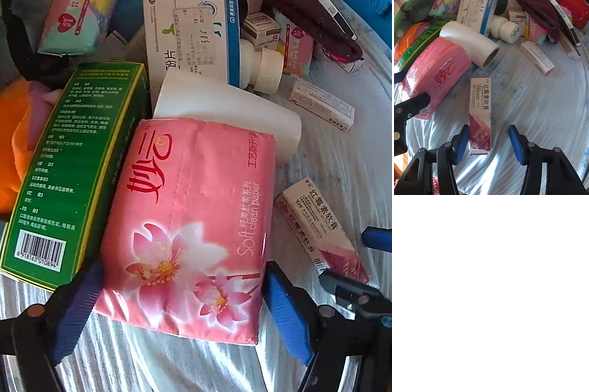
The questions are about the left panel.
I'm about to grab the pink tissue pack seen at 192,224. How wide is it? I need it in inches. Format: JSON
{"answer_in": 3.1}

